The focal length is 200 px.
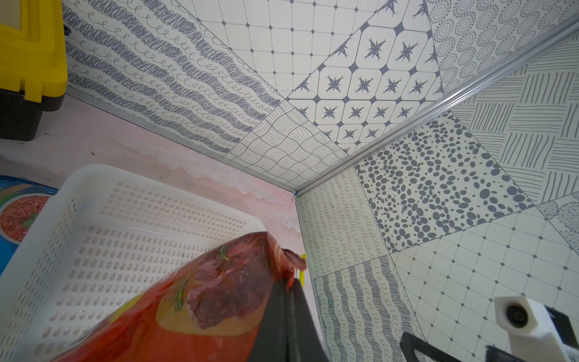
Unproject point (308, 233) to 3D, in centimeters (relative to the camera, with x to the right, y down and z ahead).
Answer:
(9.4, 22.8, 86.1)

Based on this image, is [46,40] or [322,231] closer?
[46,40]

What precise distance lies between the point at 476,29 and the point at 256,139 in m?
0.605

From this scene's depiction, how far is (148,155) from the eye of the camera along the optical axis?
0.461 meters

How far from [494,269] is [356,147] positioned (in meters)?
0.477

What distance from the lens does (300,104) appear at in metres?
0.561

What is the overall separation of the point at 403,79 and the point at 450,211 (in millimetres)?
366

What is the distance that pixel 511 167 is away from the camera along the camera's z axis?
1.665 ft

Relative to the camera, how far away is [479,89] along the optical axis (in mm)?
598

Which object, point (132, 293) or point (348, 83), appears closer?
point (132, 293)

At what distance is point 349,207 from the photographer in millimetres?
766

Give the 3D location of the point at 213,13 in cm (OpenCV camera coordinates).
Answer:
(-13.0, -27.5, 36.6)

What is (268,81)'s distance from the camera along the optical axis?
1.607 ft

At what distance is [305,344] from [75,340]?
38.3 cm

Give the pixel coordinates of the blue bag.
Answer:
(22,216)

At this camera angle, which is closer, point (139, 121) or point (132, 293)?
point (132, 293)

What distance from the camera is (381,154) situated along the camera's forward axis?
748mm

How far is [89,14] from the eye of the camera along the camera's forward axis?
0.336 metres
